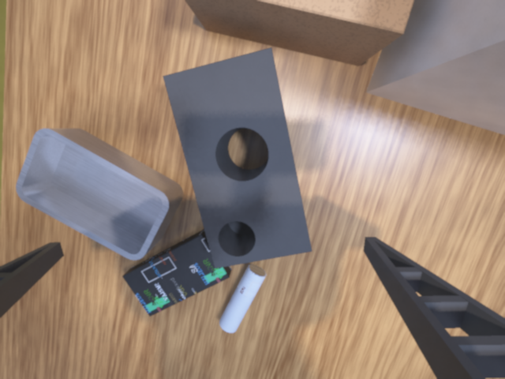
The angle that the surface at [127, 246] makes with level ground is 89°.
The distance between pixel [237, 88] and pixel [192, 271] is 16.2 cm.
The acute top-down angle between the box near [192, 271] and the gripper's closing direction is 28°.
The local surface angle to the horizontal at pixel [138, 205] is 0°.
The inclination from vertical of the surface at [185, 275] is 90°.
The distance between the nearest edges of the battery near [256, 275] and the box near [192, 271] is 1.1 cm.
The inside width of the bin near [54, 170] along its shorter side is 5.6 cm.
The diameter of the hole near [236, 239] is 2.7 cm.
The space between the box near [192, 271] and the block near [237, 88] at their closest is 1.1 cm.
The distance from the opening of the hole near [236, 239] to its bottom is 4.4 cm.
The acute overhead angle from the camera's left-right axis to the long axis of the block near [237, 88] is 77°.
